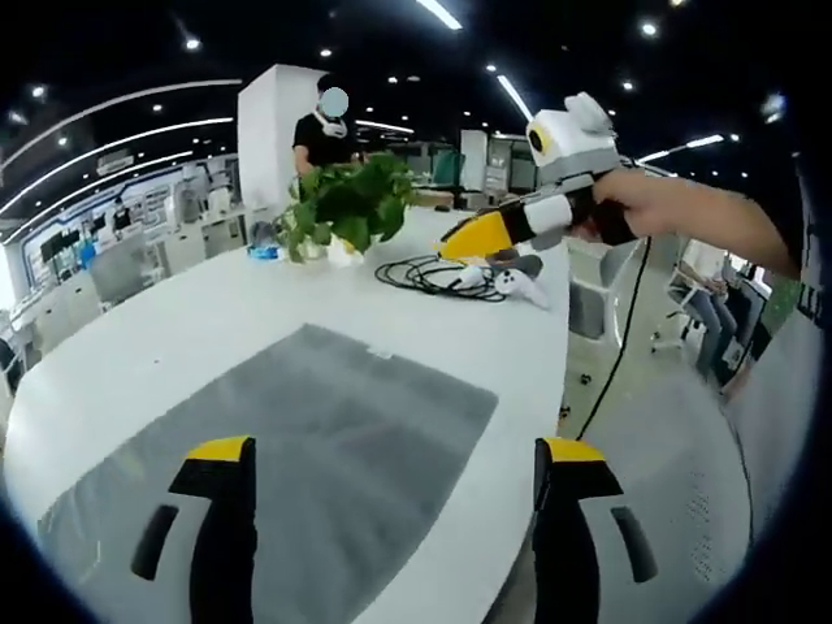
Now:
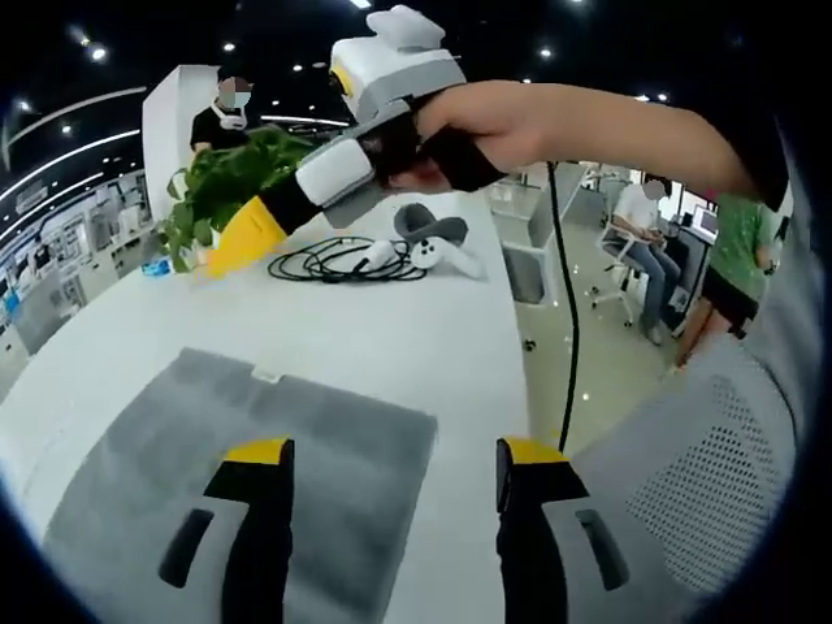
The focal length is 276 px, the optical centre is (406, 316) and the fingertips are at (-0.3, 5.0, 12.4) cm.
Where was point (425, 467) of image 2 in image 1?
[484, 428]
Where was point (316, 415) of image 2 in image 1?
[417, 383]
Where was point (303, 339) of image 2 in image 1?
[408, 333]
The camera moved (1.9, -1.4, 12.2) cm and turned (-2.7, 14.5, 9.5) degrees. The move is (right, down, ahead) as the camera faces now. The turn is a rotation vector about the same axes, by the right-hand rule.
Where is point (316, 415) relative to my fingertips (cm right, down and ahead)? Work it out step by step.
In image 1: (417, 383)
Lens distortion: too large to triangulate
Depth by eye ≈ 22.5 cm
Right of the camera ≈ -8.0 cm
Down from the camera ≈ 8.7 cm
Offset = (right, down, depth) - fingertips = (-8.0, 8.7, 22.5) - (-0.3, 5.0, 12.4) = (-7.7, 3.7, 10.1) cm
Would closing now pinch that exact spot? no
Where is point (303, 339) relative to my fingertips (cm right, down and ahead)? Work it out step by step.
In image 1: (408, 333)
Lens distortion: too large to triangulate
Depth by eye ≈ 31.9 cm
Right of the camera ≈ -12.5 cm
Down from the camera ≈ 2.8 cm
Offset = (right, down, depth) - fingertips = (-12.5, 2.8, 31.9) - (-0.3, 5.0, 12.4) = (-12.2, -2.2, 19.5) cm
Would closing now pinch that exact spot? no
